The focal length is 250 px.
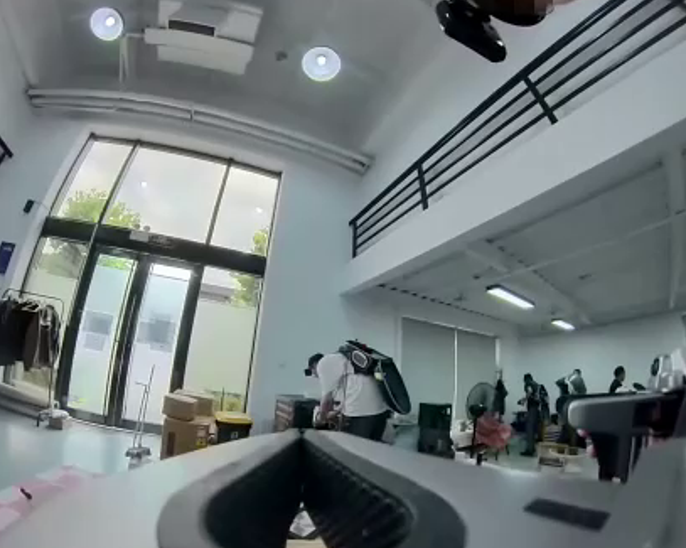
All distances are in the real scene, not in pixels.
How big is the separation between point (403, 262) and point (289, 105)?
3.810 metres

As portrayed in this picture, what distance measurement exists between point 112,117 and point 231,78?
2209 millimetres

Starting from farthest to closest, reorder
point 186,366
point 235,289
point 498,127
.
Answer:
point 235,289 → point 186,366 → point 498,127

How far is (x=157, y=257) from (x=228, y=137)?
2.381m

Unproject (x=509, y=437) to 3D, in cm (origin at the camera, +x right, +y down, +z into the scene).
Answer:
(345.2, 307.9, 410.8)

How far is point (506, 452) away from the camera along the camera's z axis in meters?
3.967

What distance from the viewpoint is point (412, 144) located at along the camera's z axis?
358.7cm

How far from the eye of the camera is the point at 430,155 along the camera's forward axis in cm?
297.7

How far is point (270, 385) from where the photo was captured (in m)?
3.063

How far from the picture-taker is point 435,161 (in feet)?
9.576

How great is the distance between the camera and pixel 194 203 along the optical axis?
3.551 m

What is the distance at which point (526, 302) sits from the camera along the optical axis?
3.339 metres

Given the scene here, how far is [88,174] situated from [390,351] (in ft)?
19.362

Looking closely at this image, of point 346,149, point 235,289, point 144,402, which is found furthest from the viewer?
point 346,149

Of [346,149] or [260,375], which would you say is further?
[346,149]

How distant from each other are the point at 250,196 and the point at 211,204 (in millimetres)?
675

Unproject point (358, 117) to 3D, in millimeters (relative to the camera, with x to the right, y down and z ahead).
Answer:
(372, -3056, 4676)

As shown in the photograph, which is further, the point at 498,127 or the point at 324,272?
the point at 324,272

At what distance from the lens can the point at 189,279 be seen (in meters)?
3.167

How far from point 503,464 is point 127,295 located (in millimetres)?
6514

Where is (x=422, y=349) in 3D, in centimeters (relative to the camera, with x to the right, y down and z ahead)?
(149.3, 137.2, 456.3)

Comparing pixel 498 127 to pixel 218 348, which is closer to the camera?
pixel 498 127

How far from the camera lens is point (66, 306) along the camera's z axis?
219.6 centimetres
